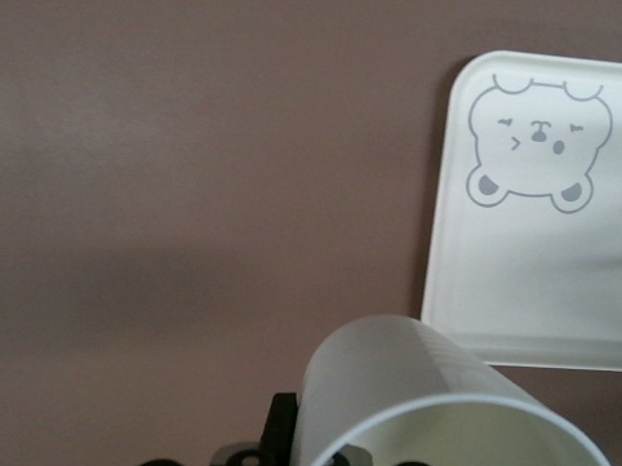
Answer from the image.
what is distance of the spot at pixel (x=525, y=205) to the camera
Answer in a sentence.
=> Along the camera's viewing axis, the spot at pixel (x=525, y=205) is 0.354 meters out.
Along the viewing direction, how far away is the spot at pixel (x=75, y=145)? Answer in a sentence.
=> The spot at pixel (x=75, y=145) sits 0.346 meters from the camera.
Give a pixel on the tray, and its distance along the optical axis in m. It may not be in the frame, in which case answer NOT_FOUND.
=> (x=559, y=260), 0.362 meters
